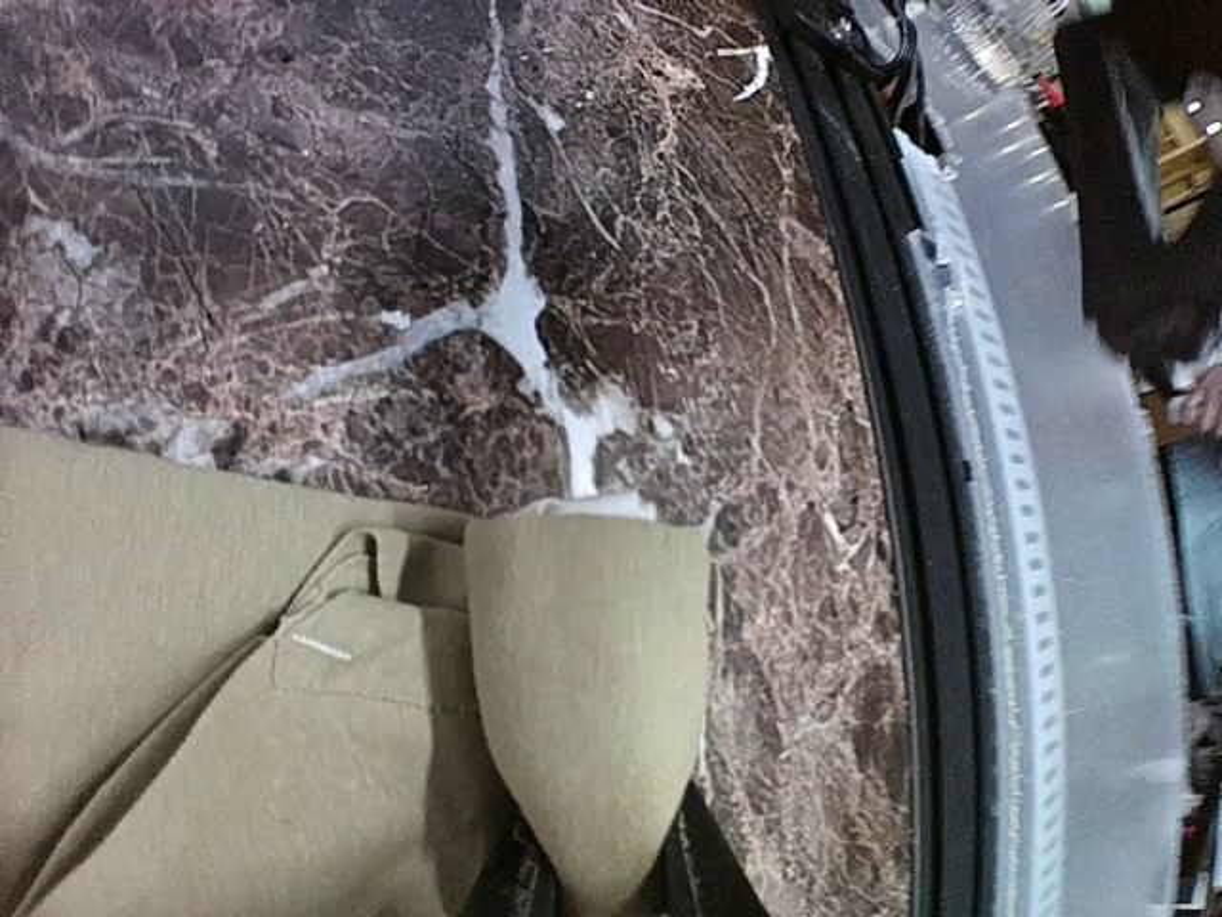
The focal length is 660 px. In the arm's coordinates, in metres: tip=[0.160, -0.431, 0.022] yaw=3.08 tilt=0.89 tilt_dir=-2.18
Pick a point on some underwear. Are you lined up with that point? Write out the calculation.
Underwear: at (575, 669)
Spot straight below the gripper: (572, 795)
Offset right in the image ≈ -0.017 m
Offset up in the image ≈ 0.023 m
Image right, in the arm's axes = (cos(yaw), sin(yaw)) = (cos(3.08), sin(3.08)) = (-0.998, 0.062)
Image up, in the arm's axes = (-sin(yaw), cos(yaw)) = (-0.062, -0.998)
Move = offset right × image right + offset up × image up = -0.017 × (-0.998, 0.062) + 0.023 × (-0.062, -0.998) = (0.016, -0.024) m
Target = tip + move = (0.160, -0.431) + (0.016, -0.024) = (0.176, -0.455) m
Distance to move = √(0.016² + (-0.024)²) = 0.029 m
Lined up (within 0.02 m)? 0.029 ≥ 0.02, so no
